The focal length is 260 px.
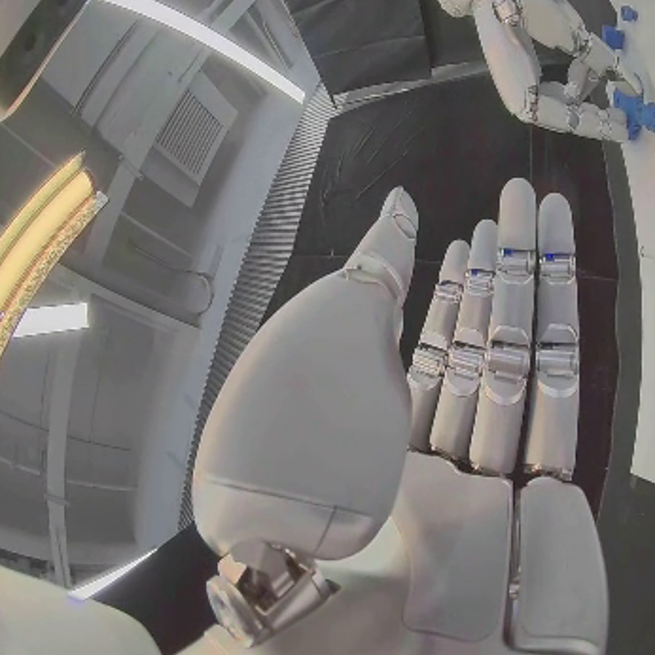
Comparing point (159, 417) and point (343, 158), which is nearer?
point (343, 158)

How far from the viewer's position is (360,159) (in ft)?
3.564

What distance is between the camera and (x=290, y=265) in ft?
4.169

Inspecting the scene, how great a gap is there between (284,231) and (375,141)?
681 millimetres

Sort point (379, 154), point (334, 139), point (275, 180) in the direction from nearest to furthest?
point (379, 154) → point (334, 139) → point (275, 180)

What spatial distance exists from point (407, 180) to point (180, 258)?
1.961 meters

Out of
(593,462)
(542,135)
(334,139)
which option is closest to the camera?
(593,462)

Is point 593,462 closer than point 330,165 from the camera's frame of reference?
Yes

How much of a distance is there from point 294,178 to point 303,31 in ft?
2.372

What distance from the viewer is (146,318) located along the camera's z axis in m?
1.822

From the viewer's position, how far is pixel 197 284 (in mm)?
2016

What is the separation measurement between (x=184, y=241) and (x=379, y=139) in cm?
180.4

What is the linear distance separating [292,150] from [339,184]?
0.769 metres

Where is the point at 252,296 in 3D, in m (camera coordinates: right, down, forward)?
(-0.467, -0.150, 1.580)

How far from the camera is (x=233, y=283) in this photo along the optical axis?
178.7cm

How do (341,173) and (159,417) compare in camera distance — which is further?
(159,417)

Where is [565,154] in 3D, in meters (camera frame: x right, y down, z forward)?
(0.722, -0.430, 0.495)

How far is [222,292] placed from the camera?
6.071 feet

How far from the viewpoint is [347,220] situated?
1062mm

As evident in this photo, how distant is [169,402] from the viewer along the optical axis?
187.2 centimetres

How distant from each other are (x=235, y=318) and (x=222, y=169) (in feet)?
3.827

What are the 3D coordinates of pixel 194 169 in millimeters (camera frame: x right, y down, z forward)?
(-1200, -1054, 1951)

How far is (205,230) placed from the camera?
80.71 inches
